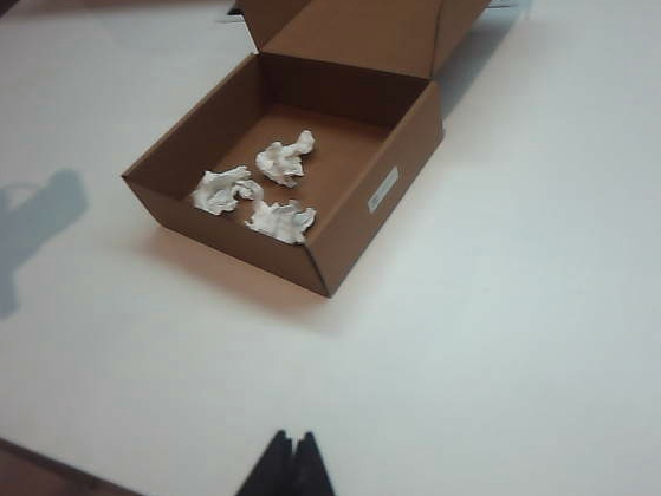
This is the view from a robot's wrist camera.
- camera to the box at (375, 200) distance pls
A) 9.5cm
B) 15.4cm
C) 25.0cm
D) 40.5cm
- D)
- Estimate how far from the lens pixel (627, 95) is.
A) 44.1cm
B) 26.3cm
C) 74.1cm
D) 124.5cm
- A)
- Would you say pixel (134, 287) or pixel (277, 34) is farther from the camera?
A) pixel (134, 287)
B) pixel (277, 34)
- B)
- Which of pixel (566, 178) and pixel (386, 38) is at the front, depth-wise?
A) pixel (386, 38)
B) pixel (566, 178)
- B)
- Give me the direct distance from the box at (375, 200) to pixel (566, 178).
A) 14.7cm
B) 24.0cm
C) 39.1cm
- A)
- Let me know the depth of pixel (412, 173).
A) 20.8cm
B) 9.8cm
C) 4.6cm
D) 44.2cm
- D)
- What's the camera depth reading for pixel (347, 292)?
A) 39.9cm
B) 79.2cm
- A)
